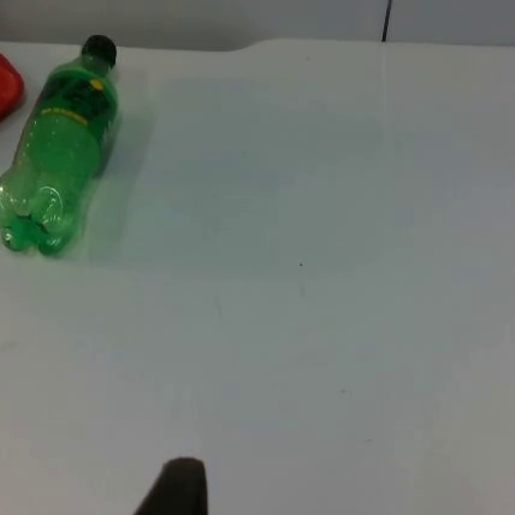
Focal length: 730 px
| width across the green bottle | 6.0 cm. |
